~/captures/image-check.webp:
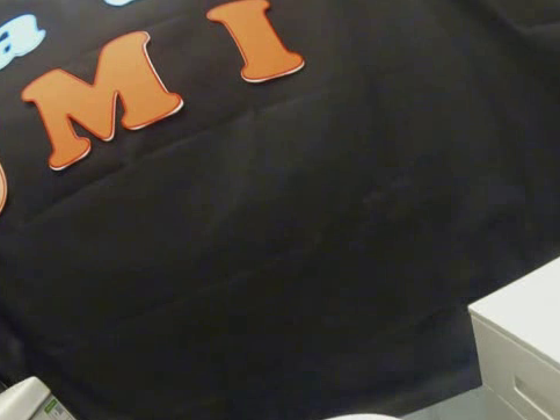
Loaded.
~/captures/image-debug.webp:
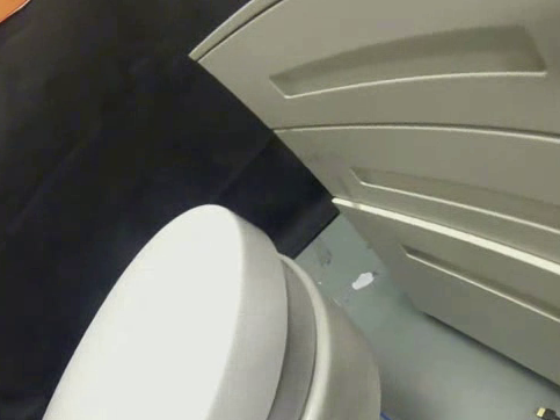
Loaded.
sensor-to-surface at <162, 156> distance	65.3 centimeters.
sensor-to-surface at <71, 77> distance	53.6 centimeters.
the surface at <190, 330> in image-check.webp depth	97.2 centimeters.
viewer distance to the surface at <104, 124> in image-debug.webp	58.8 centimeters.
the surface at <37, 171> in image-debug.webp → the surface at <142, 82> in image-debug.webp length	24.2 centimeters.
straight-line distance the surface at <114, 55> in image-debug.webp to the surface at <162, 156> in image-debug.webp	23.7 centimeters.
